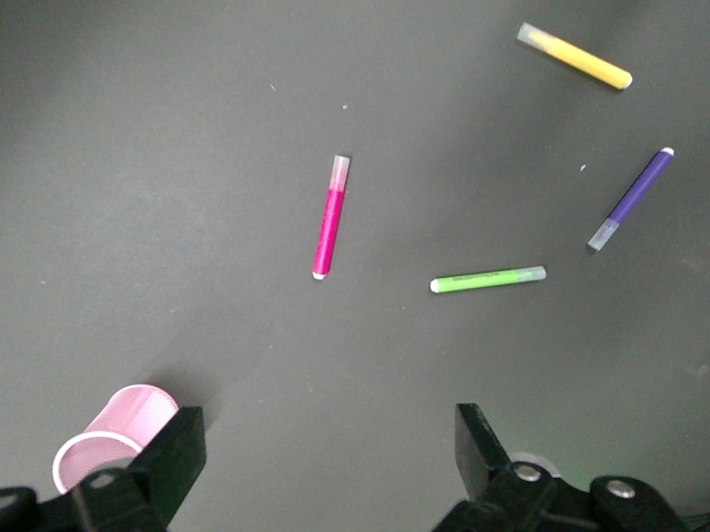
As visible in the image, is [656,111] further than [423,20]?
Yes

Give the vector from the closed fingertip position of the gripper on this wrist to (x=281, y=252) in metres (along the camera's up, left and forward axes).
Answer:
(0.083, 0.074, 0.306)

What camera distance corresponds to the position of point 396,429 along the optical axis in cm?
53.7

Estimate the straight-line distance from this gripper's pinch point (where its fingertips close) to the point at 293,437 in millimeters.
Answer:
397

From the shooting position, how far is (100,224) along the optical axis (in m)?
0.446

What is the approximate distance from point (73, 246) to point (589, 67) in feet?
1.876

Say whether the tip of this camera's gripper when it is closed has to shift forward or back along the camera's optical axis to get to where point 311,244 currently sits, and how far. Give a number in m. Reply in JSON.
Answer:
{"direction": "forward", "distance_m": 0.307}

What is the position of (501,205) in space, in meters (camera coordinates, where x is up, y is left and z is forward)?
(0.073, -0.160, 0.478)

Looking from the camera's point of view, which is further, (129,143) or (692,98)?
(692,98)

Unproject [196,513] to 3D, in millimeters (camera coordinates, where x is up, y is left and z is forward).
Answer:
(-310, 206, 543)

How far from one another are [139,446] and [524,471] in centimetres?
41.1

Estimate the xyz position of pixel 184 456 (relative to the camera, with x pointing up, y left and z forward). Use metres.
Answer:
(-0.059, 0.055, 0.135)

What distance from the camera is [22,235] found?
44.2 cm

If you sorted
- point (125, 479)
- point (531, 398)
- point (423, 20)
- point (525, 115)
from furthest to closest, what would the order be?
point (531, 398)
point (525, 115)
point (423, 20)
point (125, 479)

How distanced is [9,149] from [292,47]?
29.7cm

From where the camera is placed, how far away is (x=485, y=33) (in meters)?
0.434

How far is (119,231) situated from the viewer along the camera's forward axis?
1.475 ft

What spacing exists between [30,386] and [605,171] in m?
0.692

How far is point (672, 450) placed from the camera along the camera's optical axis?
1.904 ft

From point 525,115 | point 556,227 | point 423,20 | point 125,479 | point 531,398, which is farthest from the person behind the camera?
point 531,398

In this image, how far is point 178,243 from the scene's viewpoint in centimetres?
45.8

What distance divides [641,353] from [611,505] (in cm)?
54.4

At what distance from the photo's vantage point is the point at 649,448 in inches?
22.70

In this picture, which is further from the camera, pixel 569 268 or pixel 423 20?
pixel 569 268

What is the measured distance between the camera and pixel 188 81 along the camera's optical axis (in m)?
0.421

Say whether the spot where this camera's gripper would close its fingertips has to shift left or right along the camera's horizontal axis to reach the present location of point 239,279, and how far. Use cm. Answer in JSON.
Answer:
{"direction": "left", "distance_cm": 12.1}

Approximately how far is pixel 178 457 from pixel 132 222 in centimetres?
38.3
